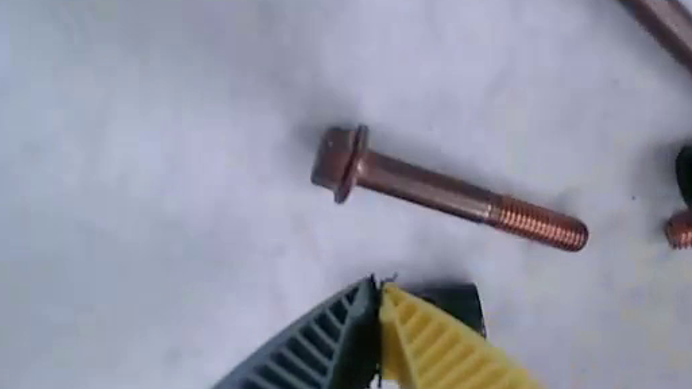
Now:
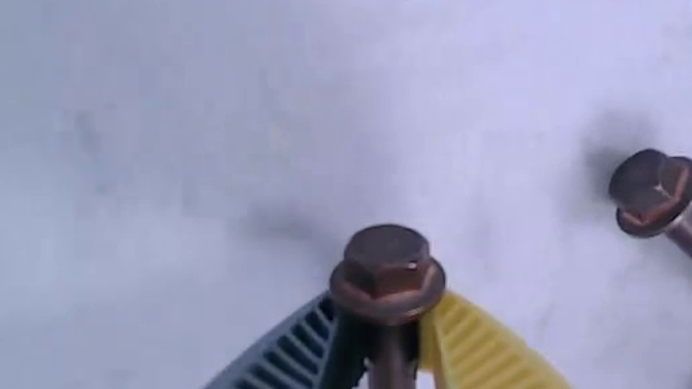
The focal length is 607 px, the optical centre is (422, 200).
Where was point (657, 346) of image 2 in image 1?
[604, 119]
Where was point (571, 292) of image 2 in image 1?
[518, 61]
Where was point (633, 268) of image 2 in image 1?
[581, 35]
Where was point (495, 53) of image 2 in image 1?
out of view
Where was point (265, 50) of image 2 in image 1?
out of view
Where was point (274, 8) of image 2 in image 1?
out of view
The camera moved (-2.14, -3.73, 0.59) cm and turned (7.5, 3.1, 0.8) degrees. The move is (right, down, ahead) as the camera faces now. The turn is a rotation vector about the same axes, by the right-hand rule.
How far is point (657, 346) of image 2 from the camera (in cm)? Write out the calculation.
In image 1: (604, 119)
Lens distortion: small
With the camera's turn undone = (604, 119) rotated by (-7.5, -3.1, -0.8) degrees = (567, 197)
Parallax in y = 197 - 346 = -149 px
Pixels from centre = 197 - 200 = -3 px
Depth = (focal length · move down - pixels from centre · move ahead) / parallax = (607 · (-3.73) - (-3) · 0.59) / (-149) = (-2264.11 - (-1.77)) / (-149) = -2262.34 / (-149) = 15.2 cm
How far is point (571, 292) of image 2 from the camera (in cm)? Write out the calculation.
In image 1: (518, 61)
Lens distortion: small
With the camera's turn undone = (518, 61) rotated by (-7.5, -3.1, -0.8) degrees = (482, 142)
Parallax in y = 142 - 292 = -150 px
Pixels from centre = 142 - 200 = -58 px
Depth = (focal length · move down - pixels from centre · move ahead) / parallax = (607 · (-3.73) - (-58) · 0.59) / (-150) = (-2264.11 - (-34.22)) / (-150) = -2229.89 / (-150) = 14.9 cm
